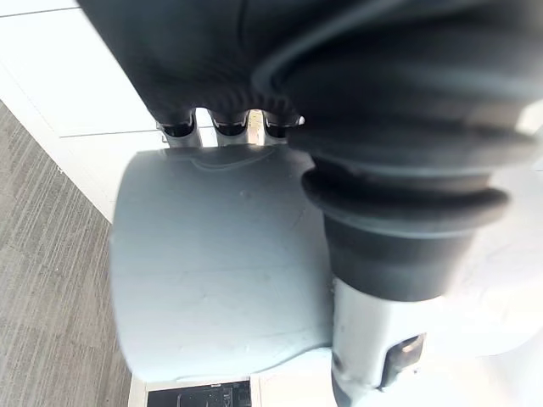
> What's farther from the viewpoint: the surface at [20, 134] or the surface at [139, 339]? Answer in JSON.
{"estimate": "surface at [20, 134]"}
> Distance from camera to the surface at [276, 190] minus distance to the surface at [315, 45]: what is it, in cm? No need to be exact. Answer in JSON.
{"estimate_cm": 3}
> Please estimate how far the surface at [305, 238] lies from the surface at [20, 134]. In cm, please. No need to be exact. Answer in JSON.
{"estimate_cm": 138}
> Between the surface at [376, 310] and the surface at [478, 309], which is further from where the shot was taken? Answer in JSON.
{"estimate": "surface at [478, 309]"}
> Give the depth of the surface at [305, 238] relative to the camera. In cm, please. No need to be exact. Answer in JSON.
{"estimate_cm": 8}
> How distant is the surface at [139, 339] from the surface at [276, 190], in cm? No need to be exact. Answer in JSON.
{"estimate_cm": 6}
> I need the actual distance from the surface at [478, 309] to the surface at [315, 45], not the on-screen one. In cm, please. No need to be exact. Answer in JSON.
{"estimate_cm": 9}
